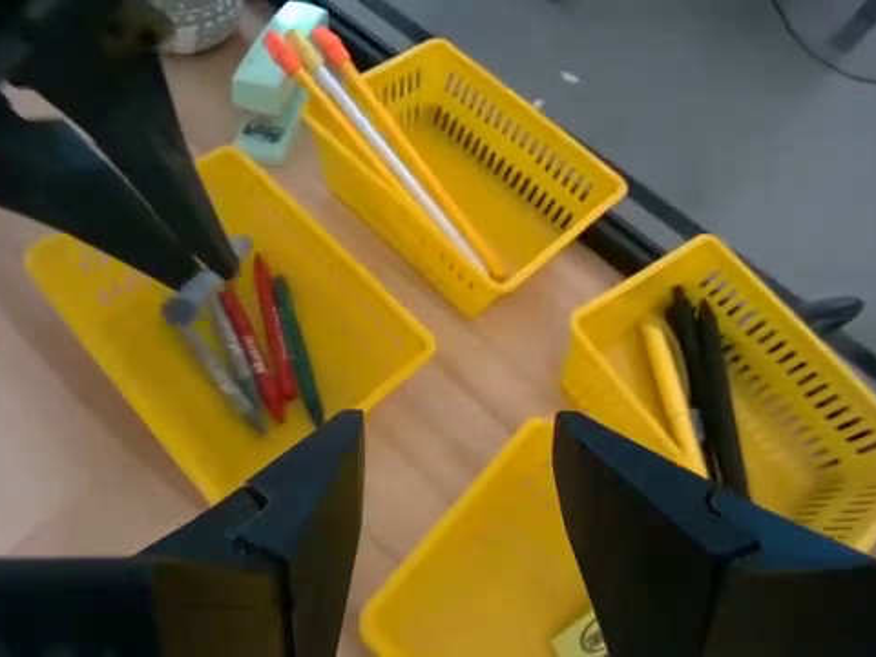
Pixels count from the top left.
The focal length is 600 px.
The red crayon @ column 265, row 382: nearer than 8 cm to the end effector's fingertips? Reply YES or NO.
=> NO.
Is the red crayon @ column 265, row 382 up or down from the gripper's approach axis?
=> Down.
